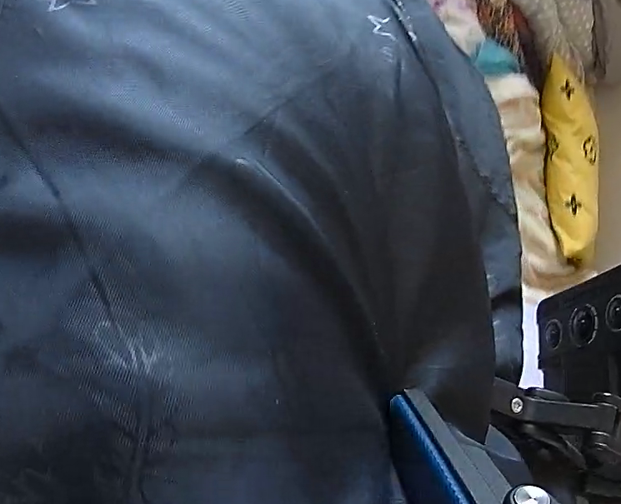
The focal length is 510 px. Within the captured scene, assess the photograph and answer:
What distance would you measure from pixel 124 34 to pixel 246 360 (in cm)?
7.3

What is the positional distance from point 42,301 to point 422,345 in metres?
0.086

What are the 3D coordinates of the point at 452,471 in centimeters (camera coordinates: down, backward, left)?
(4.1, -8.9, -2.8)

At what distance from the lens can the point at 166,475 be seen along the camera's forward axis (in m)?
0.073

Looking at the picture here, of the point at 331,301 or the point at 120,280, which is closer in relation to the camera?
the point at 120,280

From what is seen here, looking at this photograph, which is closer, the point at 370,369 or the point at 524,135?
the point at 370,369

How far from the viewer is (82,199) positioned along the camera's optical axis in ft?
0.267

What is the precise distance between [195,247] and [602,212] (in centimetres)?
110.5

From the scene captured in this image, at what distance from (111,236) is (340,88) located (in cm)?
6.5

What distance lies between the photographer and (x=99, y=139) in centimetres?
8.6

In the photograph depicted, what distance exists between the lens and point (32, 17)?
9.6cm

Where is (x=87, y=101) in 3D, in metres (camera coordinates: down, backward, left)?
(-0.029, -0.088, 0.042)

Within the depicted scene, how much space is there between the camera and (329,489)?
9.1 cm

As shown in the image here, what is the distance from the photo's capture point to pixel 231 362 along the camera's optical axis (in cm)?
8.3

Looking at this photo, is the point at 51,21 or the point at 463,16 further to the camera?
the point at 463,16

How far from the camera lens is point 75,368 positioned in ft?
0.235

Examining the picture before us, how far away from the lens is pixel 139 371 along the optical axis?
74 millimetres
